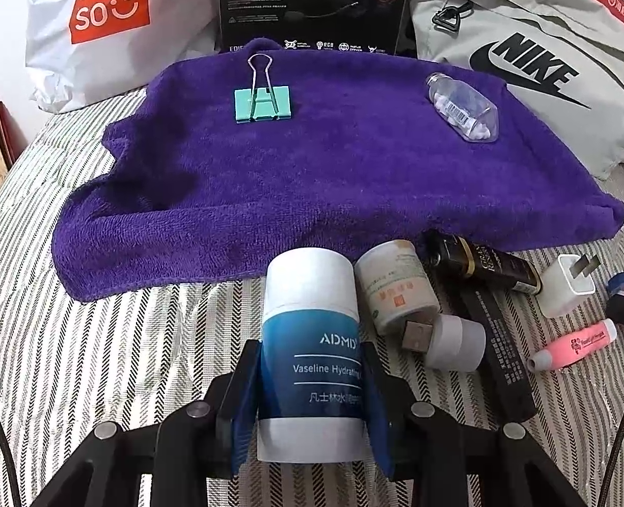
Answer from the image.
[request] the depth at the beige jar near (395, 290)?
(A) 177 mm
(B) 268 mm
(C) 117 mm
(D) 78 mm
[reply] (C)
[request] Between the purple towel near (314, 173) and the black stick near (501, 350), what's closest to the camera?
(A) the black stick
(B) the purple towel
[reply] (A)
[request] depth from camera for the dark bottle near (479, 263)
(A) 132 mm
(B) 65 mm
[reply] (A)
[request] Is the green binder clip near (262, 103) nearer the camera than point (491, 63) is?
(A) No
(B) Yes
[reply] (B)
[request] Farther one, point (185, 414) or point (566, 307)?
(A) point (566, 307)
(B) point (185, 414)
[reply] (A)
[request] For this image, is point (363, 267) less than 260 mm away from the camera?
(A) Yes
(B) No
[reply] (A)
